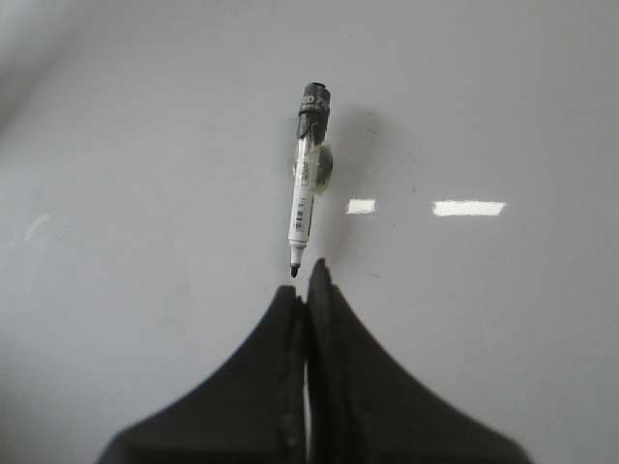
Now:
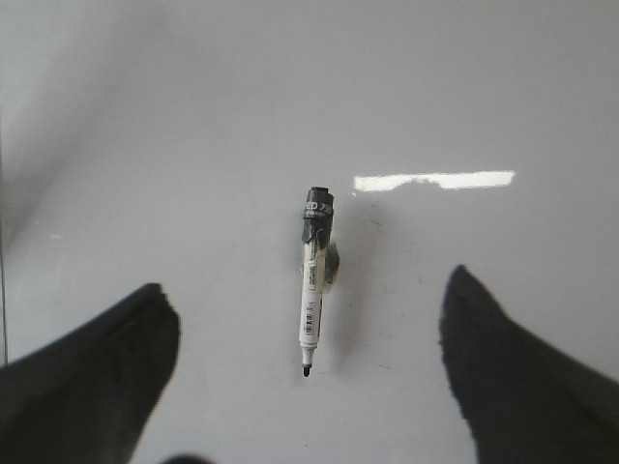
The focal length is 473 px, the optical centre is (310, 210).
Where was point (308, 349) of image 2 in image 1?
[297, 247]
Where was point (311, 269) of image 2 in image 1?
[305, 164]
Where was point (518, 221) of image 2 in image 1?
[513, 134]
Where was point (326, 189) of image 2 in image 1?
[323, 85]
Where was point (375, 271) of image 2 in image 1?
[369, 178]
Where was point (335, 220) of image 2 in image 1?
[330, 123]
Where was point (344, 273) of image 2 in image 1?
[337, 179]
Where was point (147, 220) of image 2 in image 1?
[138, 119]
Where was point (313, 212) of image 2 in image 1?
[309, 105]
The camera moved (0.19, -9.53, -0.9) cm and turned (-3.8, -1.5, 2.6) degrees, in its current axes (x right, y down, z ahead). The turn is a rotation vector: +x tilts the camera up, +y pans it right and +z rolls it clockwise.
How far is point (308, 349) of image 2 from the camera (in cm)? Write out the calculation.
In image 1: (297, 247)
Lens distortion: small
With the camera's turn undone = (297, 247) rotated by (3.8, 1.5, -2.6) degrees = (310, 216)
Shift in y = 216 - 349 = -133 px
Pixels from centre = 216 - 210 = 6 px
Depth = (focal length · move down - pixels from centre · move ahead) / shift = (473 · (-9.53) - 6 · (-0.9)) / (-133) = (-4507.69 - (-5.4)) / (-133) = -4502.29 / (-133) = 33.9 cm
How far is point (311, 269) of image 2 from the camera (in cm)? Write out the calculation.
In image 1: (305, 164)
Lens distortion: small
With the camera's turn undone = (305, 164) rotated by (3.8, 1.5, -2.6) degrees = (315, 132)
Shift in y = 132 - 269 = -137 px
Pixels from centre = 132 - 210 = -78 px
Depth = (focal length · move down - pixels from centre · move ahead) / shift = (473 · (-9.53) - (-78) · (-0.9)) / (-137) = (-4507.69 - 70.2) / (-137) = -4577.89 / (-137) = 33.4 cm
